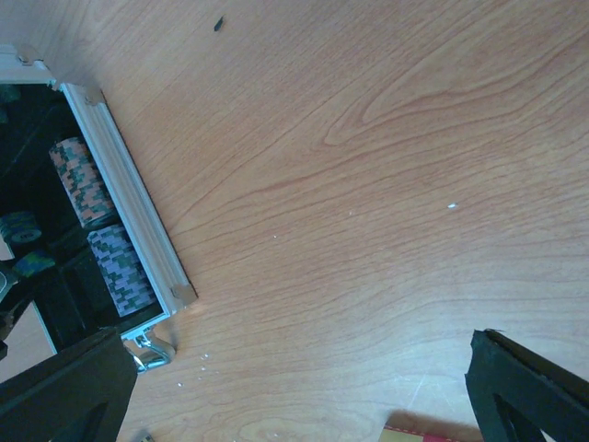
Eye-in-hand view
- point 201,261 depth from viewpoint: 291mm
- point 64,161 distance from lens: 286mm
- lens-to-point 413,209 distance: 201mm
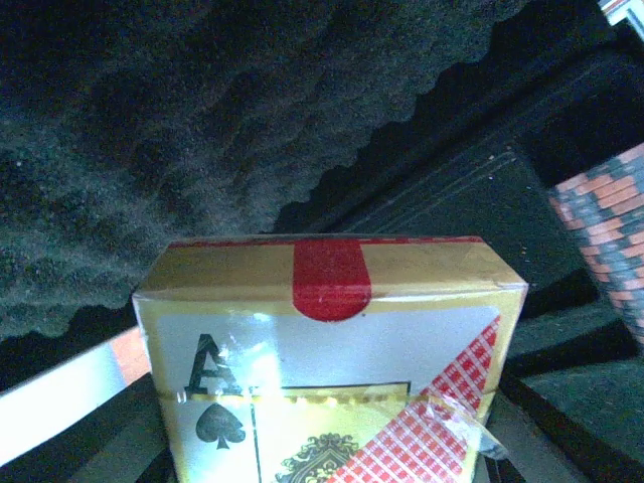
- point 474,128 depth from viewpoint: 151mm
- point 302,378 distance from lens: 71mm
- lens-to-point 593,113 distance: 134mm
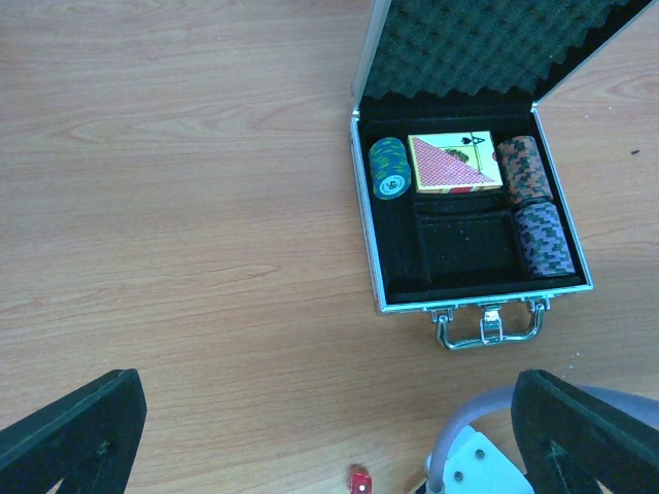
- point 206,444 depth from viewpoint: 341mm
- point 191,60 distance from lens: 474mm
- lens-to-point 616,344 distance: 392mm
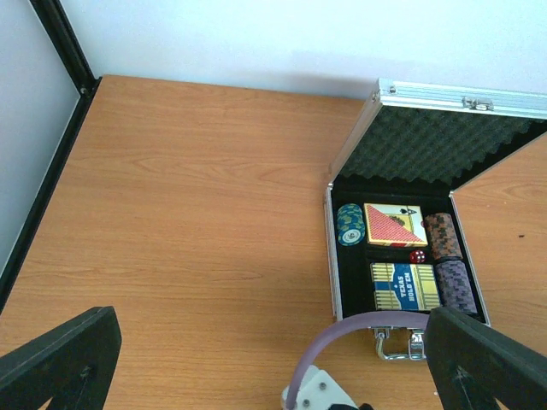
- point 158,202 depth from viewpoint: 511mm
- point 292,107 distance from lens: 642mm
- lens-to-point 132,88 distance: 626mm
